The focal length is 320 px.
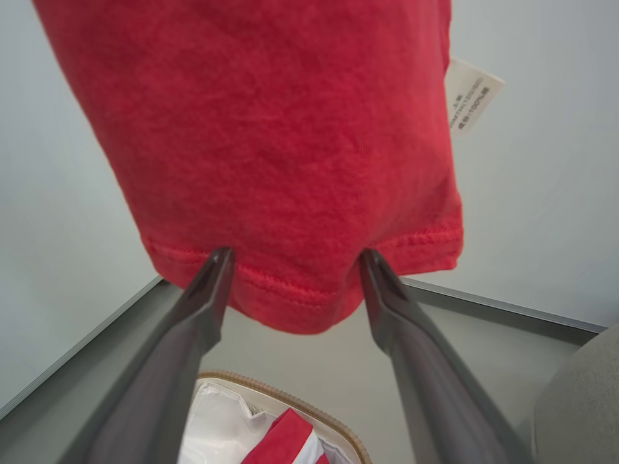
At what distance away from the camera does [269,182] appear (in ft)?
0.305

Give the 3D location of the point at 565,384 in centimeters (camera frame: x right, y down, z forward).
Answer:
(30.4, 18.2, 38.6)

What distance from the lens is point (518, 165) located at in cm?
53.7

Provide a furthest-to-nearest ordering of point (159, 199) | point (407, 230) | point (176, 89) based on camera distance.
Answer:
point (407, 230) → point (159, 199) → point (176, 89)

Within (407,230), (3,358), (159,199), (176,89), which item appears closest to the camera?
(176,89)

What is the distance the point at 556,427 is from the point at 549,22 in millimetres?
515

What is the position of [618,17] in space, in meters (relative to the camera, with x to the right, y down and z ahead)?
(0.397, -0.276, 0.404)

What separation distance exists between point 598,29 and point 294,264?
1.862 ft

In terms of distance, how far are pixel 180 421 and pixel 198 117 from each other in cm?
7.5

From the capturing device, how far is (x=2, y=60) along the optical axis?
369 millimetres

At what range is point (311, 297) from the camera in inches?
4.46

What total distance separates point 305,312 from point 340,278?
0.79 inches

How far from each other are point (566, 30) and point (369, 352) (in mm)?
611

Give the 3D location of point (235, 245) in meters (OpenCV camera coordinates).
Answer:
(-0.026, 0.005, 0.110)

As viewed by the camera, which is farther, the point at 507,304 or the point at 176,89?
the point at 507,304

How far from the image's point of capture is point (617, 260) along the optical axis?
551mm

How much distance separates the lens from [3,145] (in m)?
0.393

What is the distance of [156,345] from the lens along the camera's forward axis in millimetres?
70

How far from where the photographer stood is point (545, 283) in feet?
2.026

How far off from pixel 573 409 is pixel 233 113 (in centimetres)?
46.6

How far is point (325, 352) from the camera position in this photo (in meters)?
0.658

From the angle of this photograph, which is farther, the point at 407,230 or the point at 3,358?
the point at 3,358

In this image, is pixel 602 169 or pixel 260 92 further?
pixel 602 169
